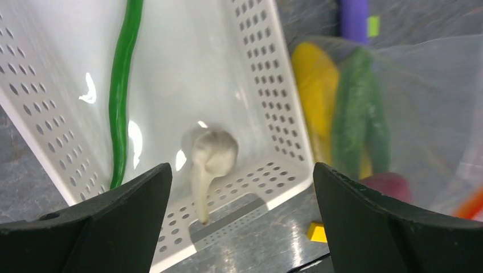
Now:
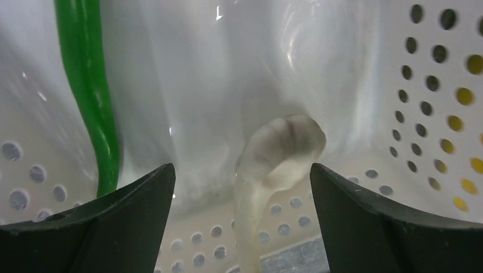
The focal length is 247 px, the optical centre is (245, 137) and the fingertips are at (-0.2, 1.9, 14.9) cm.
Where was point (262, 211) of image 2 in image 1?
[208, 186]
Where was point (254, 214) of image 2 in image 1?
[202, 185]
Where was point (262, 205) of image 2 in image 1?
[207, 182]
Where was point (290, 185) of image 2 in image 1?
[224, 173]
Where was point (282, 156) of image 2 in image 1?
[214, 152]
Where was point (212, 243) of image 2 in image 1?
[180, 213]
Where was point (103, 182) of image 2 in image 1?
[115, 179]
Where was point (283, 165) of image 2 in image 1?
[216, 158]
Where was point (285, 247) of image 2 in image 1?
[222, 205]
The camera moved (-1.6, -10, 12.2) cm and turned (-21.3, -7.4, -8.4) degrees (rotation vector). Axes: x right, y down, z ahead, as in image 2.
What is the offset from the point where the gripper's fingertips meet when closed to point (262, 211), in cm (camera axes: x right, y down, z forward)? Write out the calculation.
Match in image 1: (208, 186)
Lens distortion: small
With the camera's turn undone = (208, 186) rotated by (21.3, 7.4, 8.4) degrees = (241, 90)
Disparity in y = 90 - 211 = -121 px
Pixels from centre = 90 - 137 = -47 px
Depth = (focal length * move down - pixels from centre * move ahead) / disparity = (247 * (-10) - (-47) * 12.2) / (-121) = (-2470 - (-573.4)) / (-121) = -1896.6 / (-121) = 15.7 cm
Right of the camera = (x - centre x) * depth / focal length = (262 - 245) * 15.7 / 247 = 1.1 cm
Down from the camera = (y - centre y) * depth / focal length = (211 - 137) * 15.7 / 247 = 4.7 cm
From the fingertips = (right, down, depth) - fingertips = (1.1, 4.7, 15.7) - (-0.2, 1.9, 14.9) = (1.3, 2.8, 0.8) cm
Between the fingers? no
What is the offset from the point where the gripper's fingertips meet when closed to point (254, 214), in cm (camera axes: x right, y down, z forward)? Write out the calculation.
Match in image 1: (202, 185)
Lens distortion: small
With the camera's turn undone = (202, 185) rotated by (21.3, 7.4, 8.4) degrees = (235, 88)
Disparity in y = 88 - 214 = -126 px
Pixels from centre = 88 - 137 = -49 px
Depth = (focal length * move down - pixels from centre * move ahead) / disparity = (247 * (-10) - (-49) * 12.2) / (-126) = (-2470 - (-597.8)) / (-126) = -1872.2 / (-126) = 14.9 cm
Right of the camera = (x - centre x) * depth / focal length = (254 - 245) * 14.9 / 247 = 0.5 cm
Down from the camera = (y - centre y) * depth / focal length = (214 - 137) * 14.9 / 247 = 4.6 cm
From the fingertips = (right, down, depth) - fingertips = (0.5, 4.6, 14.9) - (-0.2, 1.9, 14.9) = (0.7, 2.7, 0.0) cm
Between the fingers? maybe
